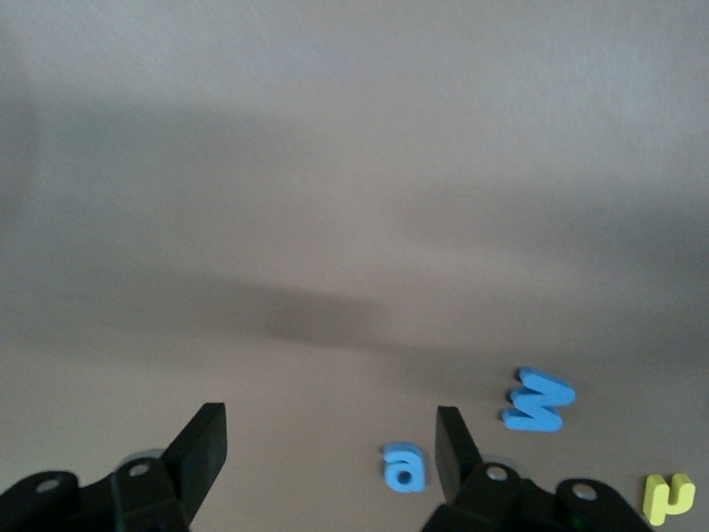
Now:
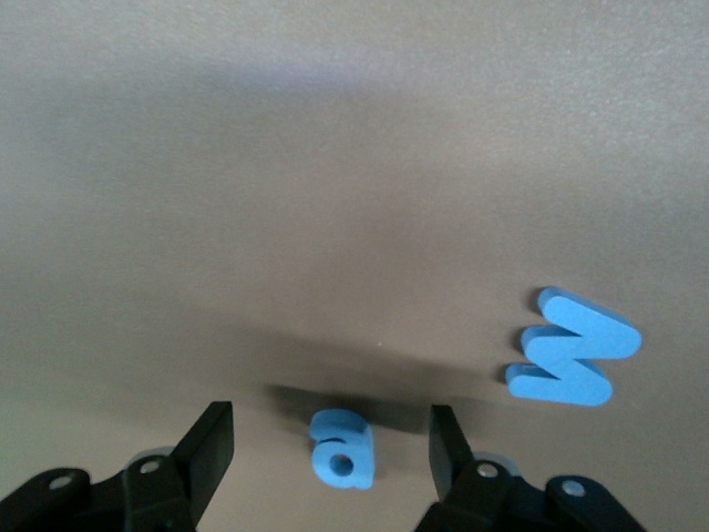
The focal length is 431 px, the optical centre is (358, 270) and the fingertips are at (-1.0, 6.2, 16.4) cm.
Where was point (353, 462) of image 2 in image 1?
[412, 475]
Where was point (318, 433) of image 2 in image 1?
[390, 458]
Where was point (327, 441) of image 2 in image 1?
[396, 463]
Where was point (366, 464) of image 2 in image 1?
[420, 477]
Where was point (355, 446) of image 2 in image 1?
[414, 465]
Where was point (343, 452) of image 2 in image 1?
[406, 469]
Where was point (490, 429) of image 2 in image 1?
[495, 448]
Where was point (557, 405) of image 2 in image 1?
[533, 432]
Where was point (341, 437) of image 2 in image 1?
[405, 460]
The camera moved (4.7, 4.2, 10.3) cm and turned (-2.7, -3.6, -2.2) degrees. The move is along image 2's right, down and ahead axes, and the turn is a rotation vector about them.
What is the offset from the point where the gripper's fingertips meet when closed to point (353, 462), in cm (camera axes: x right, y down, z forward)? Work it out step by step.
Match in image 1: (412, 475)
Lens distortion: small
Corrected for the turn = (412, 475) rotated by (2.7, 3.6, 2.2) degrees = (431, 455)
Disparity in x = 431 - 353 = 78 px
Pixels from centre = 431 - 358 = 73 px
Depth = (focal length * move right - pixels from centre * move ahead) / disparity = (431 * 4.7 - 73 * 10.3) / 78 = (2025.7 - 751.9) / 78 = 1273.8 / 78 = 16.3 cm
Right of the camera = (x - centre x) * depth / focal length = (353 - 358) * 16.3 / 431 = -0.2 cm
Down from the camera = (y - centre y) * depth / focal length = (462 - 270) * 16.3 / 431 = 7.3 cm
Offset = (right, down, depth) - fingertips = (-0.2, 7.3, 16.3) - (-1.0, 6.2, 16.4) = (0.8, 1.1, -0.1) cm
Is that point where the fingertips would close? maybe
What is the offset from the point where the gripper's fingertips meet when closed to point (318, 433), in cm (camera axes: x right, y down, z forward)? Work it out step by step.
Match in image 1: (390, 458)
Lens distortion: small
Corrected for the turn = (390, 458) rotated by (2.7, 3.6, 2.2) degrees = (410, 437)
Disparity in x = 410 - 318 = 92 px
Pixels from centre = 410 - 358 = 52 px
Depth = (focal length * move right - pixels from centre * move ahead) / disparity = (431 * 4.7 - 52 * 10.3) / 92 = (2025.7 - 535.6) / 92 = 1490.1 / 92 = 16.2 cm
Right of the camera = (x - centre x) * depth / focal length = (318 - 358) * 16.2 / 431 = -1.5 cm
Down from the camera = (y - centre y) * depth / focal length = (433 - 270) * 16.2 / 431 = 6.1 cm
Offset = (right, down, depth) - fingertips = (-1.5, 6.1, 16.2) - (-1.0, 6.2, 16.4) = (-0.5, -0.1, -0.2) cm
Is that point where the fingertips would close? yes
